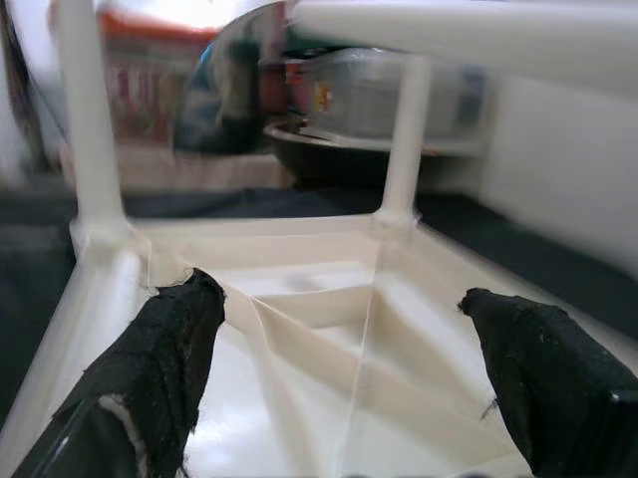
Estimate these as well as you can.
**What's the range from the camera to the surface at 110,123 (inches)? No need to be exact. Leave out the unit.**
15

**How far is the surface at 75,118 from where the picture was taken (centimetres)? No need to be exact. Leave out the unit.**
36

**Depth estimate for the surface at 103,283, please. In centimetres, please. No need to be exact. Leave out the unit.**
34

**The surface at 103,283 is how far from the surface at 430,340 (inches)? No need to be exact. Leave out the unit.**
11

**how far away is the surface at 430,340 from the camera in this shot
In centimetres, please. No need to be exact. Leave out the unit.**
27

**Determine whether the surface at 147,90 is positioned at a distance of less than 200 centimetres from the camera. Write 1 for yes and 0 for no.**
1

